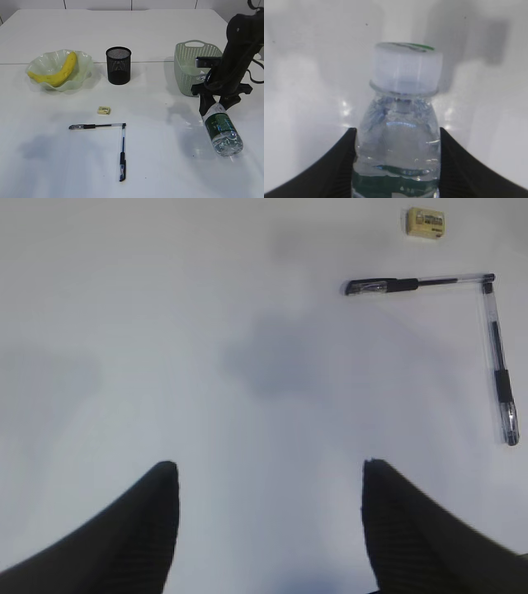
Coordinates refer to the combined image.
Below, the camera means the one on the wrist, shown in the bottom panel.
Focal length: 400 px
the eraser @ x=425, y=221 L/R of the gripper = right
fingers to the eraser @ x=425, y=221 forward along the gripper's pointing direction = 29.7 centimeters
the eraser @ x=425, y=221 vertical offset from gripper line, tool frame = 7.6 centimeters up
